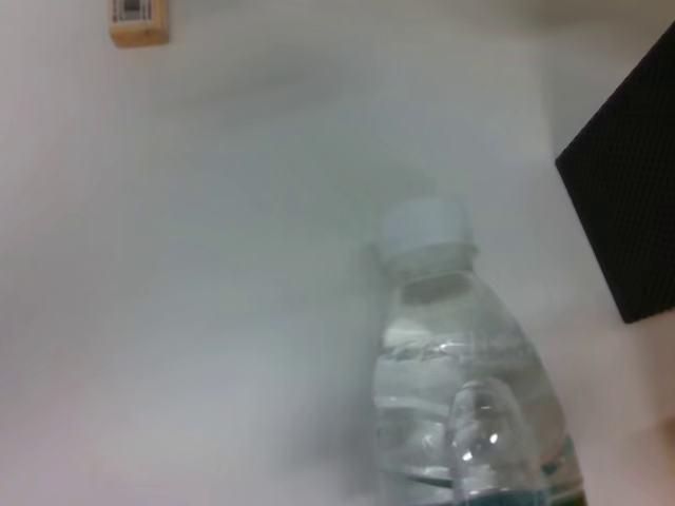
1. Determine whether the spot at pixel column 659, row 347 is positioned at a distance of less than 40 centimetres from the camera.
yes
2. How far does the camera sit from the spot at pixel column 134, row 179? Round it. Say it as you would aloud.
twenty-six centimetres
3. So how far away from us is the spot at pixel column 104, row 357 in this picture? Round it. Say it as you would aloud.
twenty-four centimetres
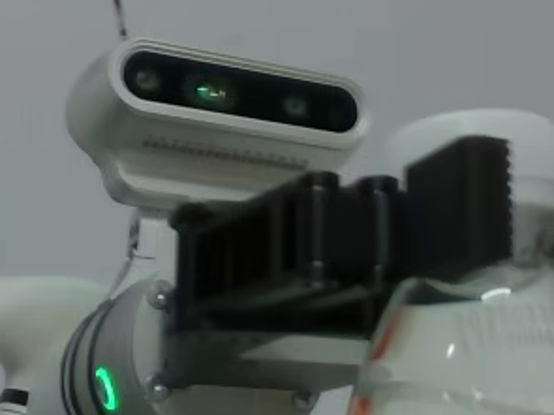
4. Determine whether the spot at pixel column 553, row 79 is positioned at a distance of less than 120 centimetres from the camera.
yes
5. How far does the camera sit from the spot at pixel column 303, row 12? Round it. Say it as you would aloud.
seventy-eight centimetres
6. So how far away from us is the spot at pixel column 385, row 136 in this picture? Round it. Say it as you would aloud.
eighty centimetres
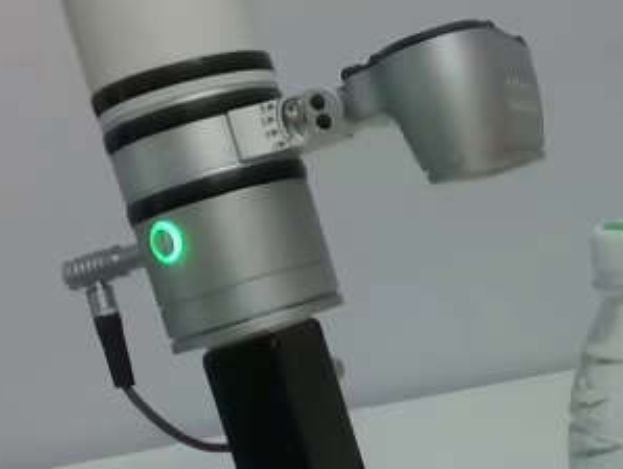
7. Determine whether the spot at pixel column 187, row 371 is positioned at a distance of less than 40 centimetres from the camera.
no
8. How far does the camera sit from the spot at pixel column 40, row 155? Round it. Say it as you would aloud.
eighty-three centimetres
9. So how far away from us is the spot at pixel column 147, row 88 in this picture? Round it. Say it as you would aloud.
thirty-seven centimetres
